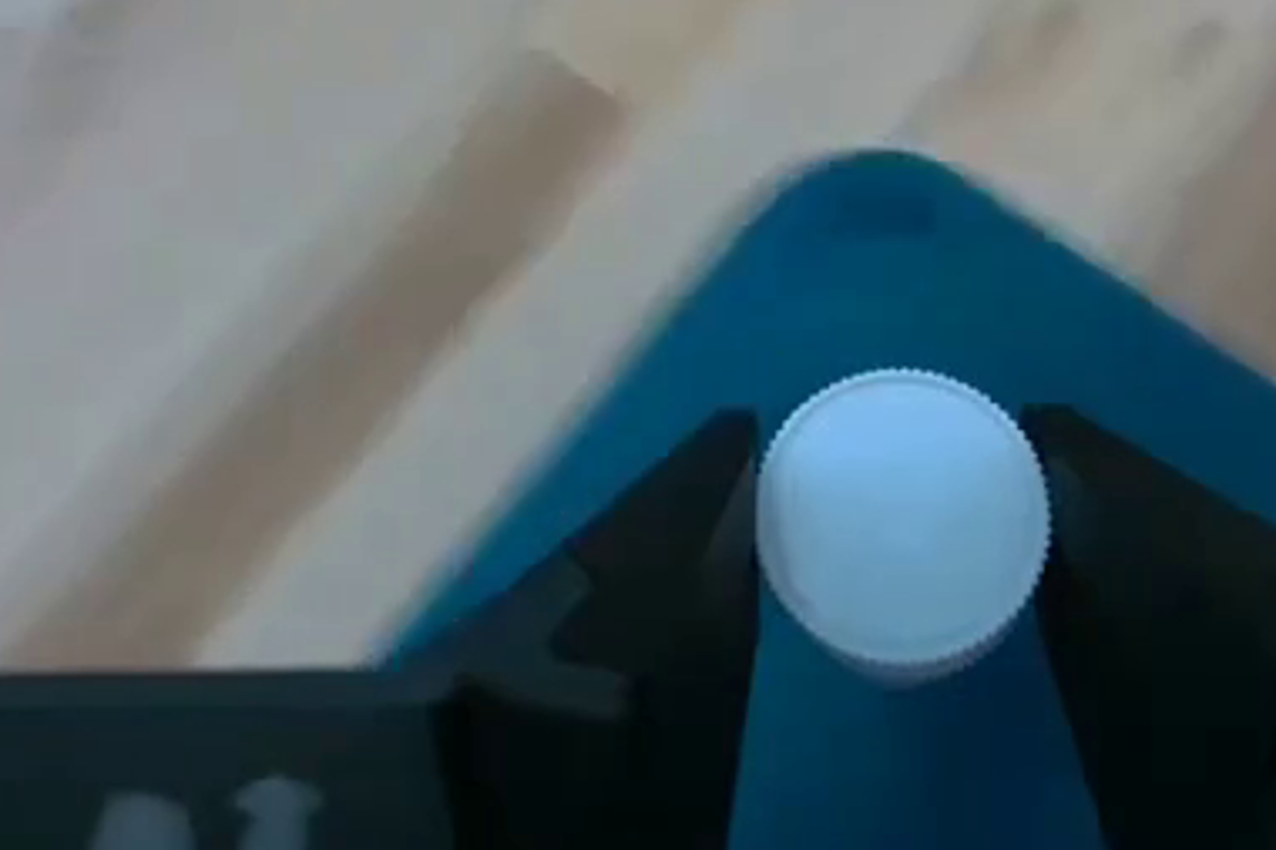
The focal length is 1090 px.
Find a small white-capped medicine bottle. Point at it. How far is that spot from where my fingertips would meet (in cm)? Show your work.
Where the fingertips would meet: pixel (886, 455), depth ~ 11.0 cm
Small white-capped medicine bottle: pixel (901, 515), depth ~ 9.2 cm
Ahead = object depth - fingertip depth = 9.2 - 11.0 = -1.8 cm
Right of the fingertips ~ 0.0 cm
Down from the fingertips ~ 0.2 cm
Straight-line distance = sqrt(ahead**2 + right**2 + down**2) = sqrt((-1.8)**2 + 0.0**2 + 0.2**2) = 1.8 cm
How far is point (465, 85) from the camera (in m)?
0.228
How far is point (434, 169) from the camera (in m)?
0.222
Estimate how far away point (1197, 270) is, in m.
0.194
